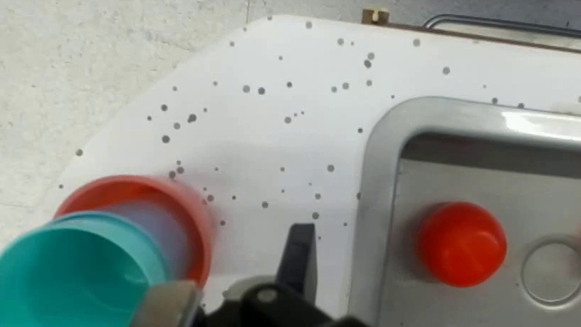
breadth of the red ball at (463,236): 4.5 cm.
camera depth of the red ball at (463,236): 27.5 cm.
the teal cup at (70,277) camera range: 16.8 cm.
